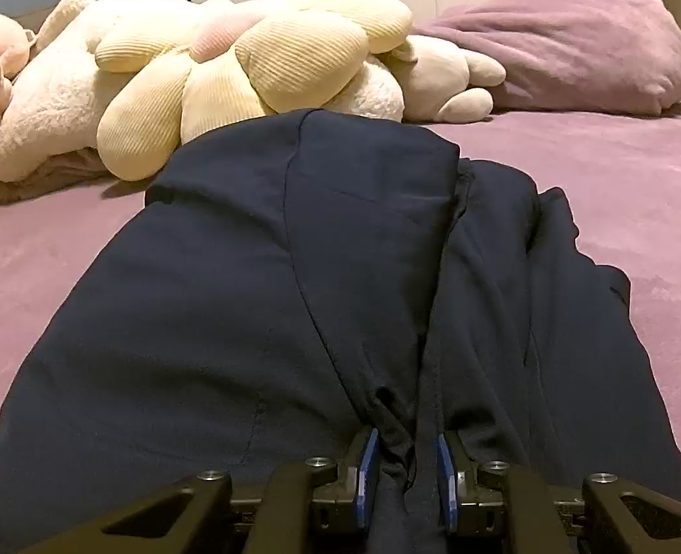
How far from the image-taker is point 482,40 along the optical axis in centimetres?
77.1

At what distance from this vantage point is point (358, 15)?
63.2 cm

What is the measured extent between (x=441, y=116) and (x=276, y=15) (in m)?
0.299

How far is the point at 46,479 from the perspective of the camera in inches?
5.10

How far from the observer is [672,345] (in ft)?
0.759

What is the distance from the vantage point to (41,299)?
444mm

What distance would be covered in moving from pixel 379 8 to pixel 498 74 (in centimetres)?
23.2

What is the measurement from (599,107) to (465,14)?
32.4 cm

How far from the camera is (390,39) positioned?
2.151 ft

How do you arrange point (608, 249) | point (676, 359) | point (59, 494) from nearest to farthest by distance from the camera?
point (59, 494) → point (676, 359) → point (608, 249)

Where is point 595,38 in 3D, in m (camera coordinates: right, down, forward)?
(0.416, -0.426, 0.680)

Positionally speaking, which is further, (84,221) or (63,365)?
(84,221)

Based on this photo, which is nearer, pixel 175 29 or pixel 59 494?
pixel 59 494

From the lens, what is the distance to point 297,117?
0.920 feet

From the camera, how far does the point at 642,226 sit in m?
0.359

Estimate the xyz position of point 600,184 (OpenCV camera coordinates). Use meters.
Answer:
(0.268, -0.104, 0.451)

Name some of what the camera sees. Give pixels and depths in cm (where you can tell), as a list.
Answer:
- dark garment (297, 306)
- plush toys (245, 63): 62.8 cm

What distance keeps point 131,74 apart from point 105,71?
48mm
